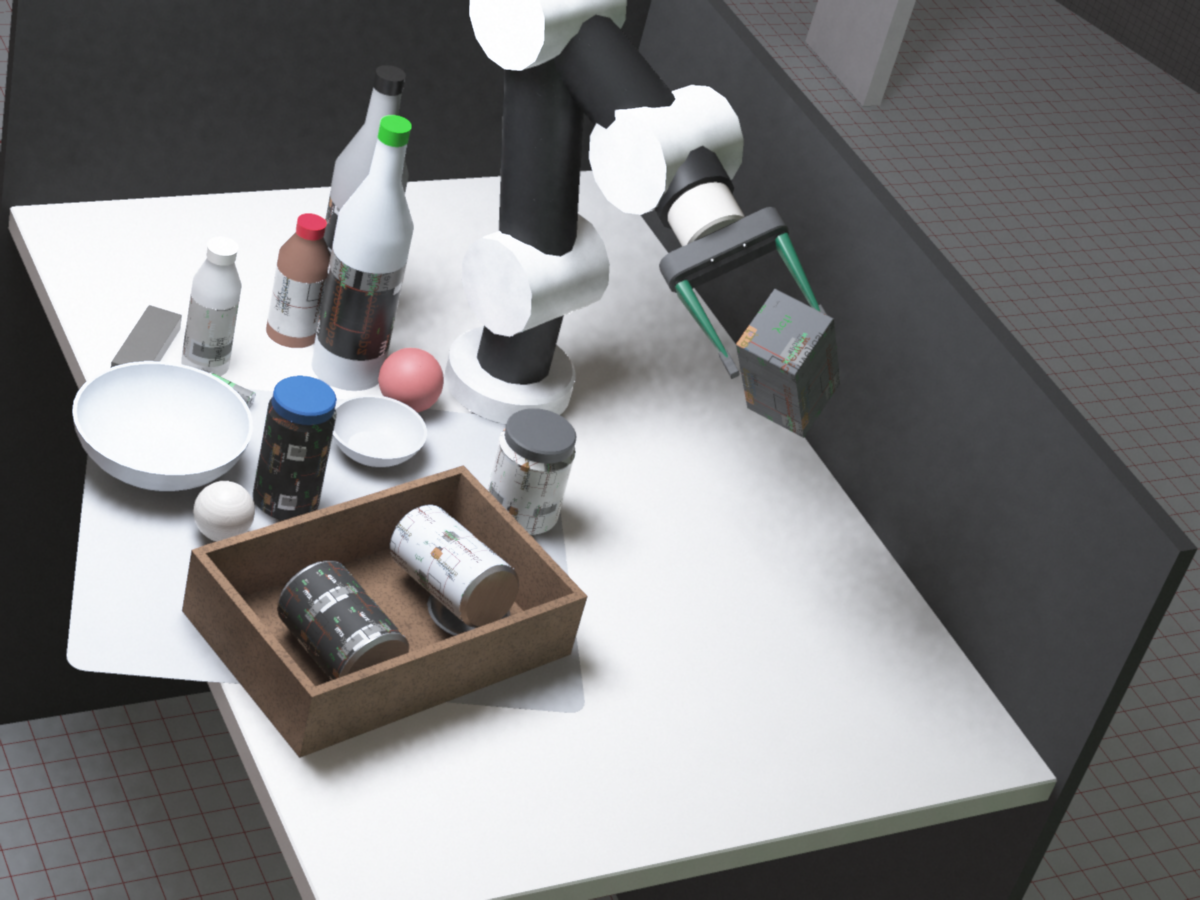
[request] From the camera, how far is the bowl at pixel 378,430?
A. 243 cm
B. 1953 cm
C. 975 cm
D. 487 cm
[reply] A. 243 cm
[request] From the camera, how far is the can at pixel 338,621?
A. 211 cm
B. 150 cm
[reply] A. 211 cm
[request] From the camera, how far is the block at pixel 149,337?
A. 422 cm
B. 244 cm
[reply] B. 244 cm
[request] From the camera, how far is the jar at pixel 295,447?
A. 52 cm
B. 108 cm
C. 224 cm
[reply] C. 224 cm
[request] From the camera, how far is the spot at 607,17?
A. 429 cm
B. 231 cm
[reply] B. 231 cm
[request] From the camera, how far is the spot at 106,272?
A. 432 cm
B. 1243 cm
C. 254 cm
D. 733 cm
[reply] C. 254 cm
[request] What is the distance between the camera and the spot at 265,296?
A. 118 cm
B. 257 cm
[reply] B. 257 cm
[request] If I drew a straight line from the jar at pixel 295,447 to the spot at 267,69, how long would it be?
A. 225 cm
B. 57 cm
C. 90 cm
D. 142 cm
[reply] B. 57 cm
